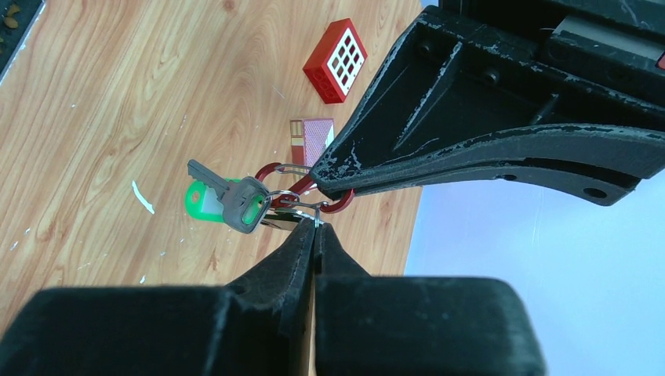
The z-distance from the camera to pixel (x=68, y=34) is twenty-four centimetres.
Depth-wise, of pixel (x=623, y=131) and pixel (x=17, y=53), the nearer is pixel (x=623, y=131).
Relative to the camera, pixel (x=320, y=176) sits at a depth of fourteen centimetres.
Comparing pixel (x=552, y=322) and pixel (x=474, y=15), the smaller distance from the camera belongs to pixel (x=474, y=15).
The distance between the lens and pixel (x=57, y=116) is twenty-four centimetres.
